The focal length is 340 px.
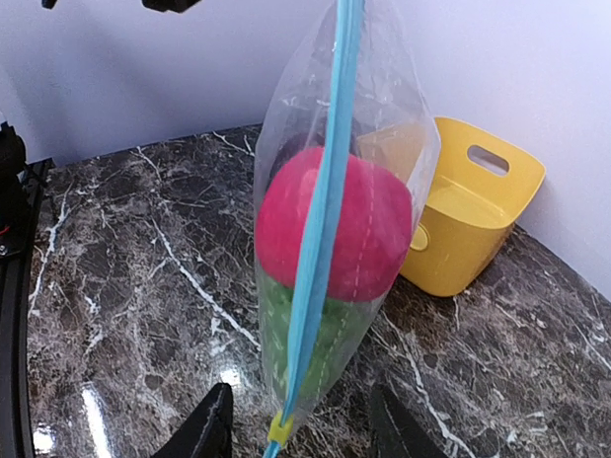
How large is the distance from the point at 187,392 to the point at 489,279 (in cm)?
37.5

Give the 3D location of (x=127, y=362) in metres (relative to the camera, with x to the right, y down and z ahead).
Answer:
(-0.162, 0.123, 0.264)

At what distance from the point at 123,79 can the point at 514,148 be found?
71.9 cm

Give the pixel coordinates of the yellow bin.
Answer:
(467,212)

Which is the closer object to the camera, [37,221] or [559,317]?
[559,317]

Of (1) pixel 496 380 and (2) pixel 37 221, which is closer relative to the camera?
(1) pixel 496 380

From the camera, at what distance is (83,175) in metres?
0.506

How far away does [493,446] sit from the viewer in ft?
0.737

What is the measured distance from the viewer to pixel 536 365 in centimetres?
29.1

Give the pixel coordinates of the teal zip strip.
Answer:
[324,238]

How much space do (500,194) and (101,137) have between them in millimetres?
765

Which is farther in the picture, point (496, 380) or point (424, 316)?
point (424, 316)

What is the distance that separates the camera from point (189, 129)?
2.275ft

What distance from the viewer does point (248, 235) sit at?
422mm

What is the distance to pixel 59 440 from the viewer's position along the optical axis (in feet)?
0.623

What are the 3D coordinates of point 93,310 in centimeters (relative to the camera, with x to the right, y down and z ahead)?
(-22.3, 8.6, 30.1)

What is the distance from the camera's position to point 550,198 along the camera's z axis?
1.517 ft

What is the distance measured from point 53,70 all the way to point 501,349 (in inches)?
32.14

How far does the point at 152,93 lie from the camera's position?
0.602 metres
